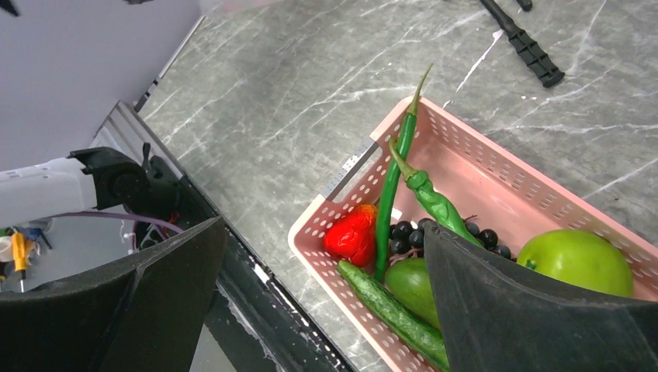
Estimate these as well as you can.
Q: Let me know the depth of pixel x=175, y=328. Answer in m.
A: 0.105
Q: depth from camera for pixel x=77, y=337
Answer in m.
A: 0.066
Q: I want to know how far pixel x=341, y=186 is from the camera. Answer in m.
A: 0.358
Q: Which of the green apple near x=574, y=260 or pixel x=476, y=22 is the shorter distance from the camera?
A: green apple near x=574, y=260
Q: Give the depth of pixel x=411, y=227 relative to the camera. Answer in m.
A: 0.360
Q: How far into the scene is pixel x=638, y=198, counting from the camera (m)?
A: 0.316
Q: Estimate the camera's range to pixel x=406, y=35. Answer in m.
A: 0.460
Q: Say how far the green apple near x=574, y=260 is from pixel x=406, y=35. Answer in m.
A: 0.343
